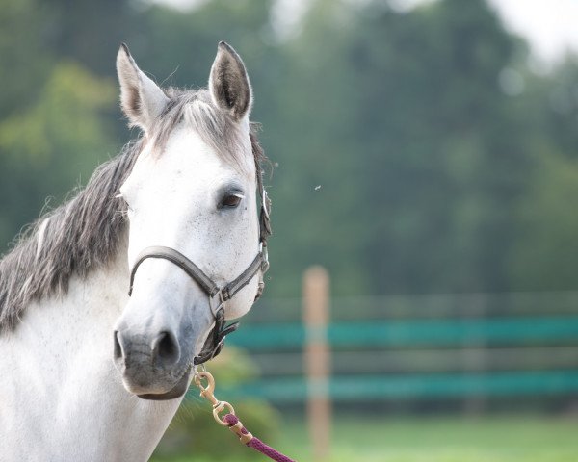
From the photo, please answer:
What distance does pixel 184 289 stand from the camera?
4.15 meters

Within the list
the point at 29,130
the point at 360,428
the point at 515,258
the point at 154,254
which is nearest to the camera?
the point at 154,254

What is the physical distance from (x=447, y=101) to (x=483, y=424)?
17.8 metres

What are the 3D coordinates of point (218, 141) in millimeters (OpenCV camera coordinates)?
(-204, -256, 4508)

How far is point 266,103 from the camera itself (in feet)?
143

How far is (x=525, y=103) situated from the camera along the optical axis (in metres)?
46.4

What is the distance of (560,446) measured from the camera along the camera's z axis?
2191 centimetres

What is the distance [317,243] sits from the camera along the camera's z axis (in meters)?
40.4

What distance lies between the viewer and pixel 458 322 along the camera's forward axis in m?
27.2

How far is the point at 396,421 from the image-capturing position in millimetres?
33969

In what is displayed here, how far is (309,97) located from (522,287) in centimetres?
981

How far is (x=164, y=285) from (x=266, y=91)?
3990cm

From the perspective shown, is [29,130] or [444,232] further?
[444,232]

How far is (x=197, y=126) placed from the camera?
4535 mm

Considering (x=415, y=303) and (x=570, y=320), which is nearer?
(x=570, y=320)

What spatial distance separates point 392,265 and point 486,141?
17.0 ft

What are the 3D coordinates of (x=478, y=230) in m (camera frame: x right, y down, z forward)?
(5.05, -0.01, 41.78)

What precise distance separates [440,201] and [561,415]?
36.4 ft

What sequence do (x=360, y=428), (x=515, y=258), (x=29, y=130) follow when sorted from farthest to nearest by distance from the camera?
(x=515, y=258)
(x=360, y=428)
(x=29, y=130)

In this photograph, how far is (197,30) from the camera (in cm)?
4416

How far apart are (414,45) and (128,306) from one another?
143 feet

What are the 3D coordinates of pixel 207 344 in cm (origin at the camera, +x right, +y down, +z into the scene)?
(-24, 33, 453)

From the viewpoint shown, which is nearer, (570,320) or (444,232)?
(570,320)
